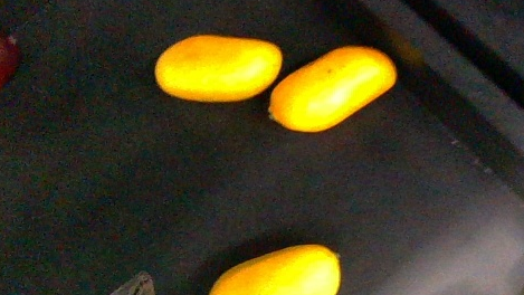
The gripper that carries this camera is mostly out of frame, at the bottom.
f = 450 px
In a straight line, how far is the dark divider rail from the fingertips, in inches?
11.6
